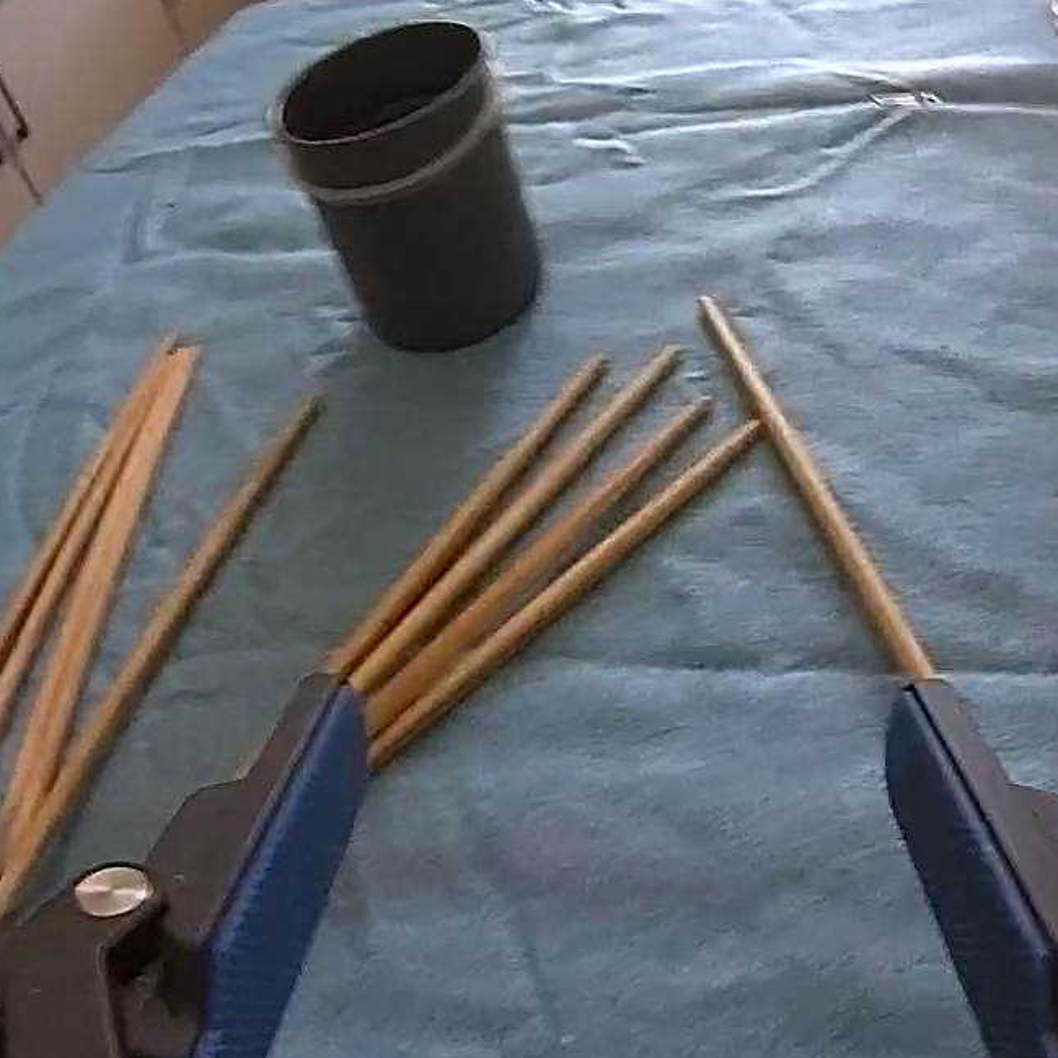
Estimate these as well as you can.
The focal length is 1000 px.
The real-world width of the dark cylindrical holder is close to 6.9 cm.
